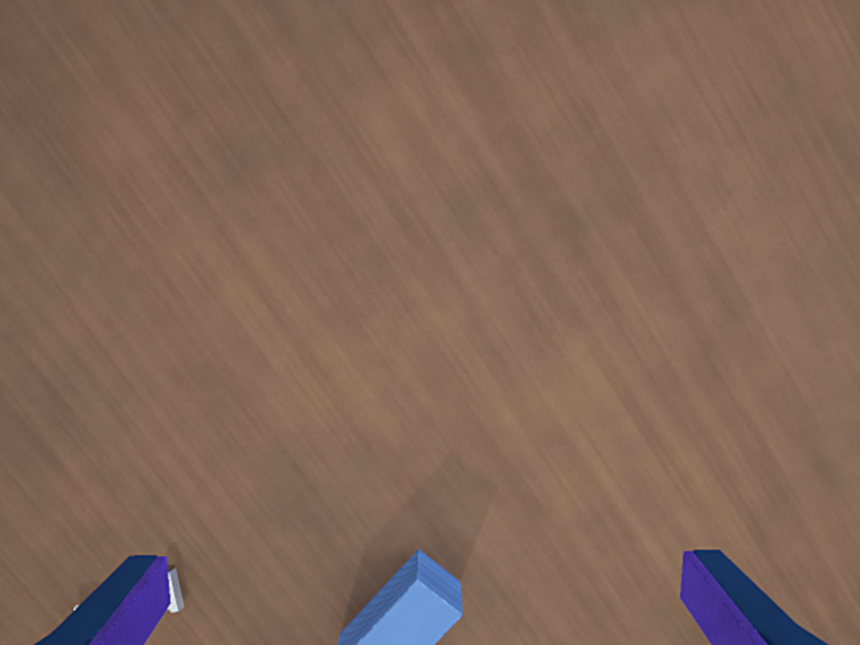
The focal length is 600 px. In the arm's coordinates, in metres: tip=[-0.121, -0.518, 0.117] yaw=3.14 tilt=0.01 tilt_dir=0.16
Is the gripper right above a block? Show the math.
Block: pixel (409, 608)
Where the gripper would land: (429, 401)
Offset right in the image ≈ -0.008 m
Offset up in the image ≈ -0.076 m
Image right, in the arm's axes = (cos(yaw), sin(yaw)) = (cos(3.14), sin(3.14)) = (-1.000, 0.002)
Image up, in the arm's axes = (-sin(yaw), cos(yaw)) = (-0.002, -1.000)
Move = offset right × image right + offset up × image up = -0.008 × (-1.000, 0.002) + (-0.076) × (-0.002, -1.000) = (0.008, 0.076) m
New position = tip + move = (-0.121, -0.518) + (0.008, 0.076) = (-0.113, -0.442) m
Length of the move = √(0.008² + 0.076²) = 0.076 m
Lined up (within 0.02 m)? 0.076 ≥ 0.02, so no
